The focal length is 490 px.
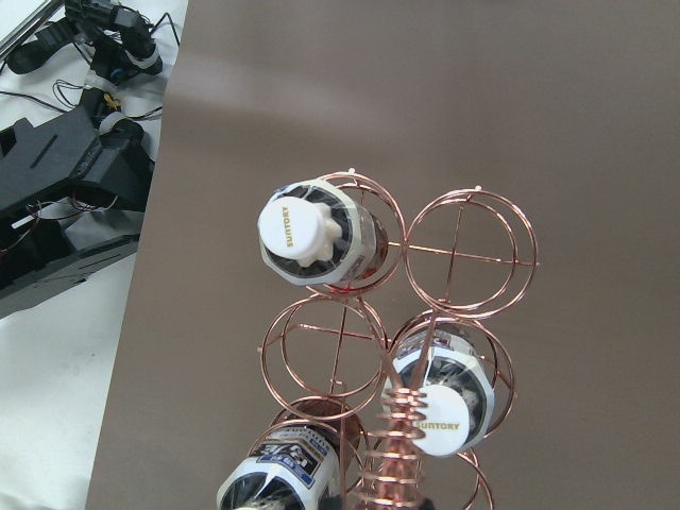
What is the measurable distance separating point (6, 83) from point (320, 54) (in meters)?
0.498

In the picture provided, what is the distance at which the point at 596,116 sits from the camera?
532 millimetres

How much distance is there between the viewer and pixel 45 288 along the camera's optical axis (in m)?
0.642

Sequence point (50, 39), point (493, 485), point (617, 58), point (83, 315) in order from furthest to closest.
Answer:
1. point (83, 315)
2. point (50, 39)
3. point (493, 485)
4. point (617, 58)

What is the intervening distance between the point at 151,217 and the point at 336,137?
242mm

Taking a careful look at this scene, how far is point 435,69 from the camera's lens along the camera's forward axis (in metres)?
0.548

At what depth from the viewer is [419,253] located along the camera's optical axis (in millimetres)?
565

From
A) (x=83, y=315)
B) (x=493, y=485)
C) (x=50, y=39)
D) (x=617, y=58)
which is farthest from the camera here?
(x=83, y=315)

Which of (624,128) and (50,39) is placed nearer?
(624,128)

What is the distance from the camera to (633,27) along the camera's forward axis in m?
0.522

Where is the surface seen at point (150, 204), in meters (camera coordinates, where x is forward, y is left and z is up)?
(0.595, 0.229, 0.064)

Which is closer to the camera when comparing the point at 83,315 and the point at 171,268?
the point at 171,268

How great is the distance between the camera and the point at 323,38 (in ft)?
1.837

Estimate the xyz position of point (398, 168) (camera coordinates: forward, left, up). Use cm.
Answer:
(56.1, -6.6, 10.2)

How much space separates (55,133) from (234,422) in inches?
16.34

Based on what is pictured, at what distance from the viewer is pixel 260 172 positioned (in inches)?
22.79

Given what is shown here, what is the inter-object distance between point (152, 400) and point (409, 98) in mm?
476

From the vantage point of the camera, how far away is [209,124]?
58.1 cm

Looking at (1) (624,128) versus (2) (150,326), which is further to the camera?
(2) (150,326)

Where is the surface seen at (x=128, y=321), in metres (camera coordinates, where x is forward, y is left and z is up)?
(0.610, 0.262, -0.078)

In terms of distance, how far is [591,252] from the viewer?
0.542m

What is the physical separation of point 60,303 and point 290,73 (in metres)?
0.484

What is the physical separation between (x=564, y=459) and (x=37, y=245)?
724 mm
